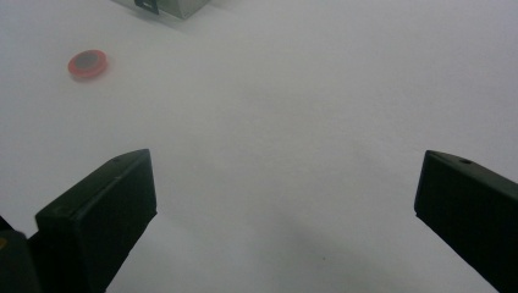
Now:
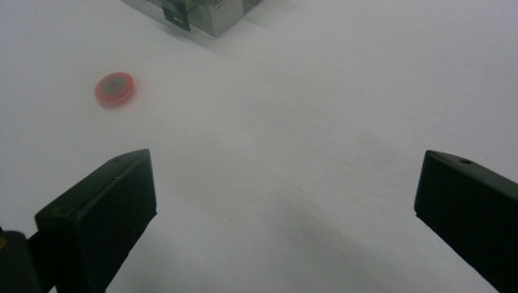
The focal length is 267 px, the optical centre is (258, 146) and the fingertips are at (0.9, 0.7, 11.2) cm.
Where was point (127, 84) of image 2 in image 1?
[100, 61]
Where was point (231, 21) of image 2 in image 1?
[197, 5]
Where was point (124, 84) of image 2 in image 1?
[97, 60]
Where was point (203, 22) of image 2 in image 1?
[171, 6]
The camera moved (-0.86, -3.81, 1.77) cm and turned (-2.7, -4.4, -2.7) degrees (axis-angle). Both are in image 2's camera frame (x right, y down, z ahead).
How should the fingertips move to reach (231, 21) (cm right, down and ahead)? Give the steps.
Match in image 1: (197, 5)
Lens distortion: small
Without the rotation = (197, 5) rotated by (2.7, 4.4, 2.7) degrees = (224, -12)
Parallax in y = -12 − 21 = -33 px
Pixels from centre = -12 − 146 = -158 px
Depth = (focal length × move down − pixels from centre × move ahead) ÷ parallax = (267 × (-3.81) − (-158) × 1.77) ÷ (-33) = (-1017.27 − (-279.66)) ÷ (-33) = -737.61 ÷ (-33) = 22.4 cm
Right of the camera = (x − centre x) × depth ÷ focal length = (231 − 258) × 22.4 ÷ 267 = -2.3 cm
Down from the camera = (y − centre y) × depth ÷ focal length = (21 − 146) × 22.4 ÷ 267 = -10.5 cm
From the fingertips = (right, down, depth) − fingertips = (-2.3, -10.5, 22.4) − (0.9, 0.7, 11.2) = (-3.2, -11.2, 11.2) cm
Between the fingers? no
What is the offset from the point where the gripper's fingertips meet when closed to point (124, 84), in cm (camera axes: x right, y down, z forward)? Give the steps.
Match in image 1: (97, 60)
Lens distortion: small
Without the rotation = (97, 60) rotated by (2.7, 4.4, 2.7) degrees = (126, 43)
Parallax in y = 43 − 84 = -41 px
Pixels from centre = 43 − 146 = -103 px
Depth = (focal length × move down − pixels from centre × move ahead) ÷ parallax = (267 × (-3.81) − (-103) × 1.77) ÷ (-41) = (-1017.27 − (-182.31)) ÷ (-41) = -834.96 ÷ (-41) = 20.4 cm
Right of the camera ≈ -10.4 cm
Down from the camera ≈ -4.8 cm
From the fingertips = (right, down, depth) − fingertips = (-10.4, -4.8, 20.4) − (0.9, 0.7, 11.2) = (-11.3, -5.5, 9.2) cm
Between the fingers? no
